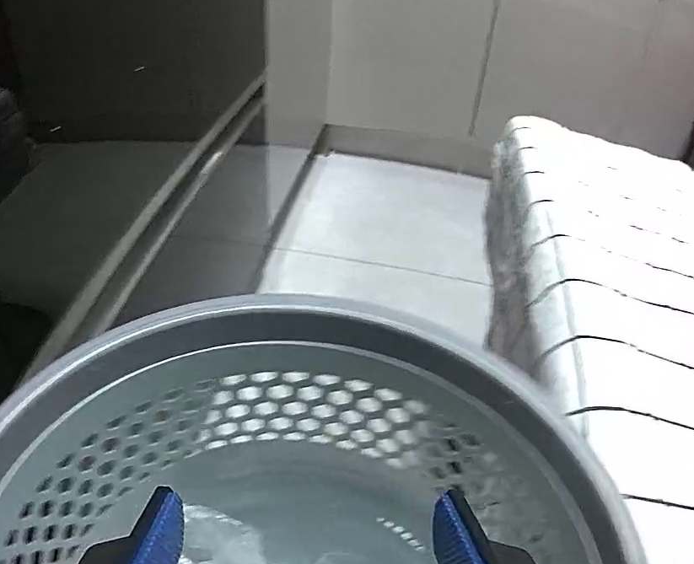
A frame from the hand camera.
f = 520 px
Say which is more distant from the camera: the spot at 572,551 or the grey perforated trash basket at 72,443. Answer: The grey perforated trash basket at 72,443.
Estimate the distance between the camera and the spot at 396,404. Roughly is fine. Answer: ~23 cm.
Seen from the camera, which is farther off, the spot at 158,178 or the spot at 579,359? Answer: The spot at 158,178.
